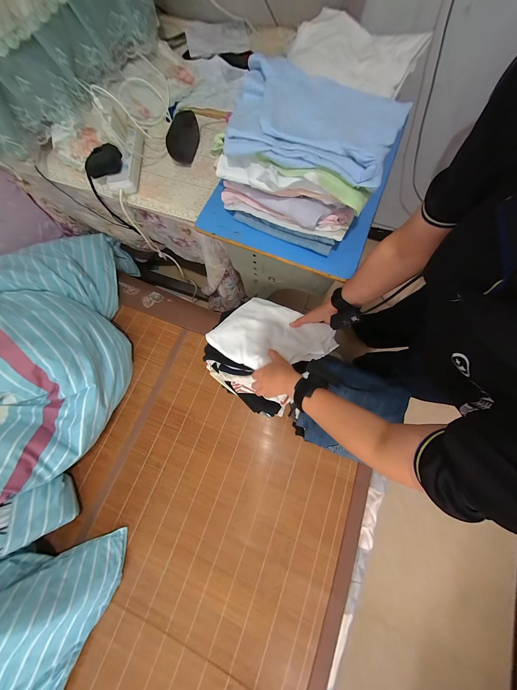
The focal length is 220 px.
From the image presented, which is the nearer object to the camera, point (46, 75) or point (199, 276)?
point (46, 75)

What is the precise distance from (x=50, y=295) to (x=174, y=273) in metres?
0.84

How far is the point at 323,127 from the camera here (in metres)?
0.39

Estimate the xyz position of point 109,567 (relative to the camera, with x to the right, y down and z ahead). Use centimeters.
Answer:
(-41.2, 61.5, 60.5)

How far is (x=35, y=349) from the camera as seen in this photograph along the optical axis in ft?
1.84

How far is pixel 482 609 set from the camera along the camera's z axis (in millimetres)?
965

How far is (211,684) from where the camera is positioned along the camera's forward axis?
1.832 ft

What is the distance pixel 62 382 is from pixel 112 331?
0.22 meters

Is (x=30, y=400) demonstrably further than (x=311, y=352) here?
Yes

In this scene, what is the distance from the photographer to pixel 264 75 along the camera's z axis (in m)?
0.42

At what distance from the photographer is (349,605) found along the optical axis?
22.74 inches

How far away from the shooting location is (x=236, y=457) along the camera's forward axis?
702mm

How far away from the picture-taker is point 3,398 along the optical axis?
0.59 meters

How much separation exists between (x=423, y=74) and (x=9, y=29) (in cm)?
115.1

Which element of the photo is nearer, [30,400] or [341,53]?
[341,53]

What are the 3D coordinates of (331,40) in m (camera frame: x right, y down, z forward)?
(0.165, -0.689, 0.494)

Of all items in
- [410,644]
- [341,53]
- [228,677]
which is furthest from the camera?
[410,644]

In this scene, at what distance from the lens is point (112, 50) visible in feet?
2.07

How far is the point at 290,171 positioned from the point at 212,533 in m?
0.93

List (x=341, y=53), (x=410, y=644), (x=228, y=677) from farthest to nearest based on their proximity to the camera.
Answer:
(x=410, y=644) > (x=228, y=677) > (x=341, y=53)

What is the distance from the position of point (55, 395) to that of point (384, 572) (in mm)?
1535

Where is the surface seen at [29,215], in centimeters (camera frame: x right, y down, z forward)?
(-92.0, -52.0, 87.6)

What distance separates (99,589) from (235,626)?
1.238 ft
